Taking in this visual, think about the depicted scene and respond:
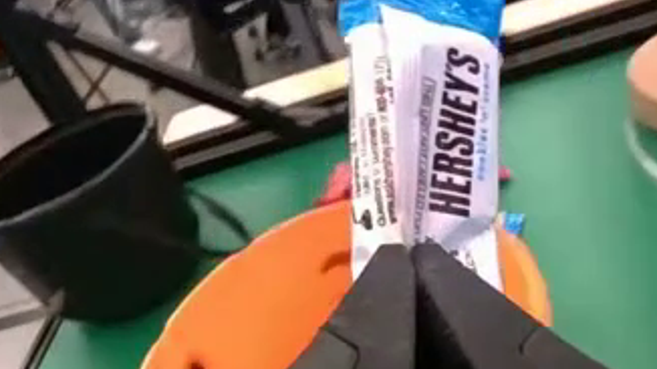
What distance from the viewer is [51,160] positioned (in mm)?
614

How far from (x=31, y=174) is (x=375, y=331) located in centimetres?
60.0

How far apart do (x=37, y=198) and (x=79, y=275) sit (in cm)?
14.0

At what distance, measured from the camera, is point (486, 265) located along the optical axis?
122 millimetres

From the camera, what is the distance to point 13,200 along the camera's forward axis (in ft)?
1.94

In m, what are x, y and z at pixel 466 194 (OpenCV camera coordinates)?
(0.026, 0.002, 0.122)

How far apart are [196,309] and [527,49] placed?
18.85 inches

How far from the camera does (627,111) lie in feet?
1.76

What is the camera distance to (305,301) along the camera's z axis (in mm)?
361

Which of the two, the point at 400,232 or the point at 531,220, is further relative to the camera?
the point at 531,220

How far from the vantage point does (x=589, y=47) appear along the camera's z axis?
62.1 centimetres

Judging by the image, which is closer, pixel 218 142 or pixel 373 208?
pixel 373 208

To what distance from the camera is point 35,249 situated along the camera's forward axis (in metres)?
0.48

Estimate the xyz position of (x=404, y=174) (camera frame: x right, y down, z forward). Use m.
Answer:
(0.014, -0.002, 0.118)

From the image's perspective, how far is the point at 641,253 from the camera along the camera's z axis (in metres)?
0.41

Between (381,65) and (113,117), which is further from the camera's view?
(113,117)

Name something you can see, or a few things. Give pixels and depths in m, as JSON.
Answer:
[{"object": "white-and-blue bar", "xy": [420, 132], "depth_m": 0.120}, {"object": "black bucket", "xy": [79, 206], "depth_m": 0.475}]

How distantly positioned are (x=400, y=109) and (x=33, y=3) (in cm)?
62.3
